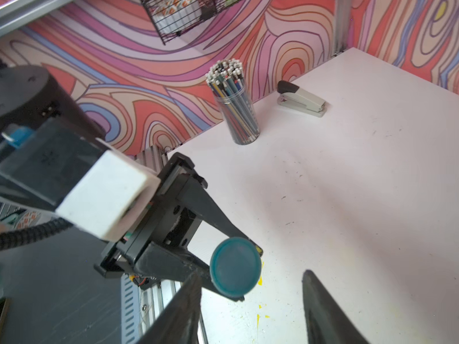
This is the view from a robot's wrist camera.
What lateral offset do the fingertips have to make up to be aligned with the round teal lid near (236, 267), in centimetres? left by 1.1 cm
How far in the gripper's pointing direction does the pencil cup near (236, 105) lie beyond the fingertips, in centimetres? about 40.4 cm
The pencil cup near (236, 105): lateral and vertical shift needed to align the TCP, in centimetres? left by 4.2 cm / up by 1.6 cm
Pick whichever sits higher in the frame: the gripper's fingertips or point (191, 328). the gripper's fingertips
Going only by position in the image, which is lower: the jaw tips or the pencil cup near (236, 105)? the jaw tips
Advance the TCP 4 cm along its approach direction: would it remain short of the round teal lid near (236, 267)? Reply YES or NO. NO
